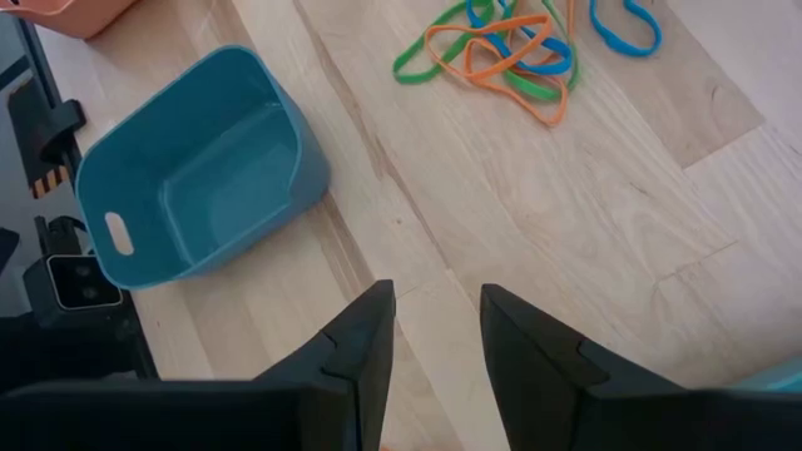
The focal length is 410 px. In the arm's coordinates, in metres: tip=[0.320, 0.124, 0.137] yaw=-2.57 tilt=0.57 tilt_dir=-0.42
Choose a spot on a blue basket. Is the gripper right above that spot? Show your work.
Blue basket: at (207, 169)
Where the gripper would land: (498, 283)
Offset right in the image: about -0.212 m
Offset up in the image: about 0.084 m
Image right, in the arm's axes = (cos(yaw), sin(yaw)) = (cos(-2.57), sin(-2.57)) = (-0.841, -0.541)
Image up, in the arm's axes = (-sin(yaw), cos(yaw)) = (0.541, -0.841)
Move = offset right * image right + offset up * image up = -0.212 * (-0.841, -0.541) + 0.084 * (0.541, -0.841) = (0.224, 0.044) m
Goal = tip + move = (0.320, 0.124) + (0.224, 0.044) = (0.544, 0.168) m
Length of the move = sqrt(0.224^2 + 0.044^2) = 0.228 m
Lined up (within 0.02 m)? 0.228 >= 0.02, so no
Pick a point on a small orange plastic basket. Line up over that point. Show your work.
Small orange plastic basket: at (79, 25)
Where the gripper would land: (498, 283)
Offset right in the image: about -0.329 m
Offset up in the image: about 0.210 m
Image right, in the arm's axes = (cos(yaw), sin(yaw)) = (cos(-2.57), sin(-2.57)) = (-0.841, -0.541)
Image up, in the arm's axes = (-sin(yaw), cos(yaw)) = (0.541, -0.841)
Move = offset right * image right + offset up * image up = -0.329 * (-0.841, -0.541) + 0.210 * (0.541, -0.841) = (0.390, 0.001) m
Goal = tip + move = (0.320, 0.124) + (0.390, 0.001) = (0.710, 0.125) m
Length of the move = sqrt(0.390^2 + 0.001^2) = 0.390 m
Lined up before moving (within 0.02 m)? 0.390 >= 0.02, so no
